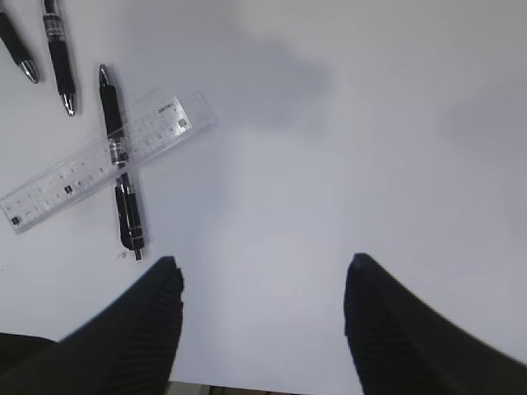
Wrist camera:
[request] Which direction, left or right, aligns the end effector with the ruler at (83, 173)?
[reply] left
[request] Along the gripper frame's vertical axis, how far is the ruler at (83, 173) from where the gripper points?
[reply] 0.046 m down
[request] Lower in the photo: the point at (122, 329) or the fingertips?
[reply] the point at (122, 329)
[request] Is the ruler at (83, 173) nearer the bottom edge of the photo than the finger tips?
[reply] no
